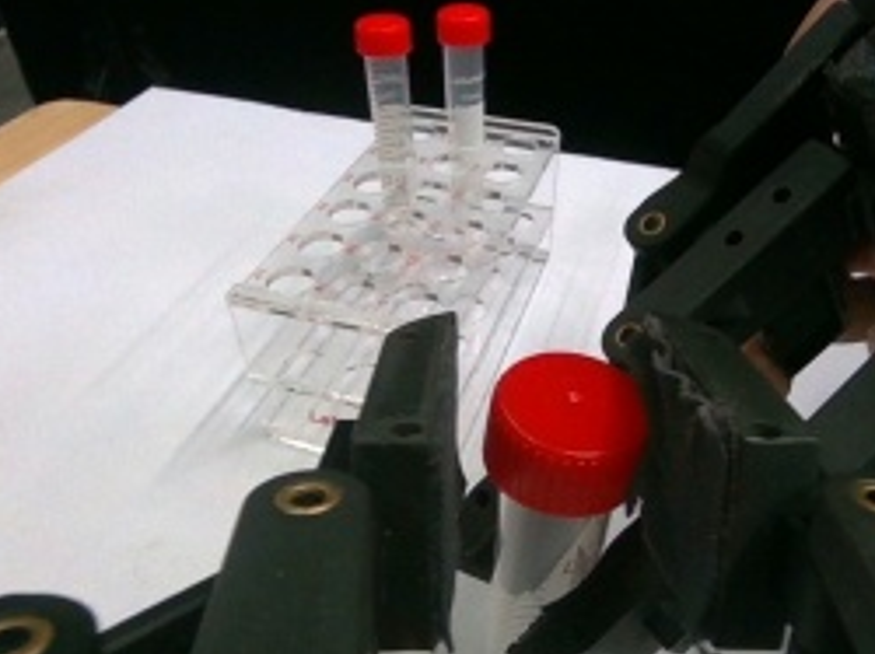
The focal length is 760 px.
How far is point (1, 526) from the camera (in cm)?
27.2
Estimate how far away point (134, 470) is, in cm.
29.2
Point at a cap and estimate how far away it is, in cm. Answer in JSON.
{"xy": [565, 431], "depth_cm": 8.9}
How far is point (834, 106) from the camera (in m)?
0.130
